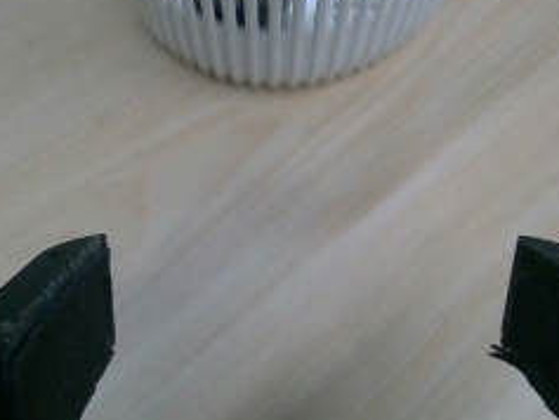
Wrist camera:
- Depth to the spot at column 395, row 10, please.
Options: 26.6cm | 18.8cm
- 18.8cm
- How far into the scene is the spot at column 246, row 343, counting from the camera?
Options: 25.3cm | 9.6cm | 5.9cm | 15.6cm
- 15.6cm
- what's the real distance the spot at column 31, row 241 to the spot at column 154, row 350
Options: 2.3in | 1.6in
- 2.3in
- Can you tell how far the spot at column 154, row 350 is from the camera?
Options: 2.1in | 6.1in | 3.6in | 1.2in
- 6.1in
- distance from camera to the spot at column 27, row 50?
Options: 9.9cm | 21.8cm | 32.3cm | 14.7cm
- 21.8cm
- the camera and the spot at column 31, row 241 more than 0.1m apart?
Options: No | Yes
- Yes
